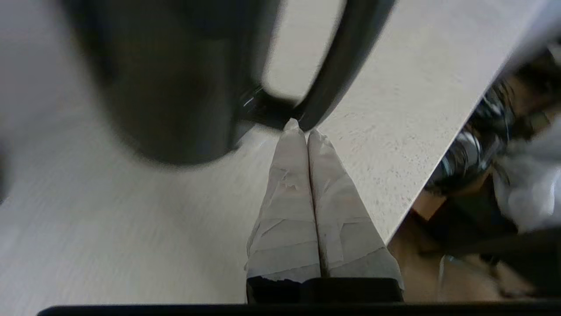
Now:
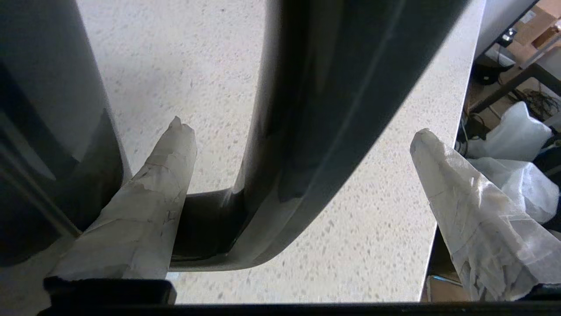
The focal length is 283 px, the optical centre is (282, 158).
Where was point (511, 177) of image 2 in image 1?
[544, 178]
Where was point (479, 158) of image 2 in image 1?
[517, 156]
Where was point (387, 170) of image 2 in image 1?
[416, 106]
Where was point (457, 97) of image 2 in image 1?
[485, 72]
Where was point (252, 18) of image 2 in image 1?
out of view
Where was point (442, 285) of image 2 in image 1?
[460, 270]
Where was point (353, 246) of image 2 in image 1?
[385, 141]
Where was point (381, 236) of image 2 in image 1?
[404, 141]
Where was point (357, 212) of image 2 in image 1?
[390, 124]
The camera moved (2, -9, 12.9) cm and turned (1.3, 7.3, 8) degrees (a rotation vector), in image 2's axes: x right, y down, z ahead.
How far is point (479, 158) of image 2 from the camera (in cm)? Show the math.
Match in image 1: (517, 156)
Lens distortion: small
Corrected for the turn = (517, 156) rotated by (-1.3, -7.3, -8) degrees = (460, 135)
Shift in y = 135 − 158 = -23 px
Pixels from centre = 135 − 158 = -23 px
Depth = (focal length × move down − pixels from centre × move ahead) / shift = (283 × (-9) − (-23) × 12.9) / (-23) = (-2547 − (-296.7)) / (-23) = -2250.3 / (-23) = 97.8 cm
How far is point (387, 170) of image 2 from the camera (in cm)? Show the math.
Match in image 1: (416, 106)
Lens distortion: small
Corrected for the turn = (416, 106) rotated by (-1.3, -7.3, -8) degrees = (366, 100)
Shift in y = 100 − 170 = -70 px
Pixels from centre = 100 − 158 = -58 px
Depth = (focal length × move down − pixels from centre × move ahead) / shift = (283 × (-9) − (-58) × 12.9) / (-70) = (-2547 − (-748.2)) / (-70) = -1798.8 / (-70) = 25.7 cm
